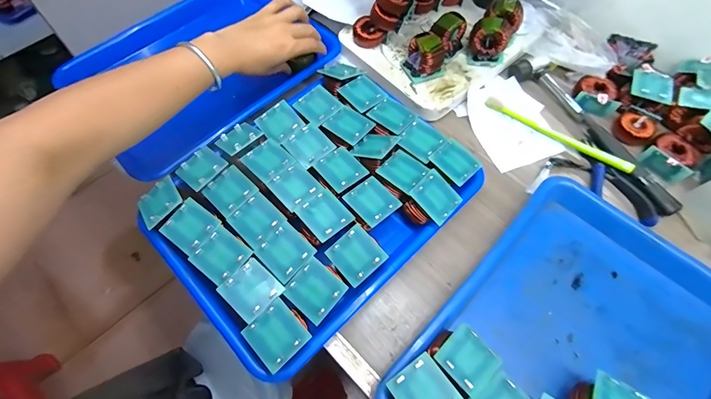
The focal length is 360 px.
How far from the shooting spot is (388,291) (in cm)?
38.6

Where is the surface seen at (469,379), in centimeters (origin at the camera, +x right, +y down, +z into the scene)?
(9.4, 15.0, 29.8)

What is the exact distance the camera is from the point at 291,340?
0.306 m

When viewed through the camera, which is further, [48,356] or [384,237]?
[48,356]

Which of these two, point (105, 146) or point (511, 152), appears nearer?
point (105, 146)

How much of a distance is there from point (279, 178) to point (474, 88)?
311mm

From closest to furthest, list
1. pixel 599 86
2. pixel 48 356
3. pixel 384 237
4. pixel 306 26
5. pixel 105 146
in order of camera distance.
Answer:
pixel 105 146
pixel 384 237
pixel 306 26
pixel 599 86
pixel 48 356

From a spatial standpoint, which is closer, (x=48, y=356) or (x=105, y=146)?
(x=105, y=146)

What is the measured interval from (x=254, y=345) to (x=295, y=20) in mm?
379

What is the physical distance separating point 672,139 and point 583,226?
179 mm

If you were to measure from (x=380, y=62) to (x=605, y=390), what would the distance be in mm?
442

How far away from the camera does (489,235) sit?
415 mm

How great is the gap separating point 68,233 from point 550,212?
1416 mm

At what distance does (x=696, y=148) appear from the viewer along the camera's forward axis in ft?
1.528

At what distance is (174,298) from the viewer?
1.135m

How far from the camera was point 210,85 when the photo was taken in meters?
0.393

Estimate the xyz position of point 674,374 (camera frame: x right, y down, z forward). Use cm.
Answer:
(30.6, 16.9, 35.2)

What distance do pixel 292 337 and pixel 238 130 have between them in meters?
0.249

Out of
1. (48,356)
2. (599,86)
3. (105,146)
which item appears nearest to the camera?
(105,146)

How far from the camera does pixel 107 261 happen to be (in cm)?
112.3

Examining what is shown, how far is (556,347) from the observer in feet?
1.168

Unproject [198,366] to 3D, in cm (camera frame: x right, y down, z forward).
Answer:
(-20.3, 21.5, 44.8)

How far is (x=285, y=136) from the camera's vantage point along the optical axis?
1.359 ft
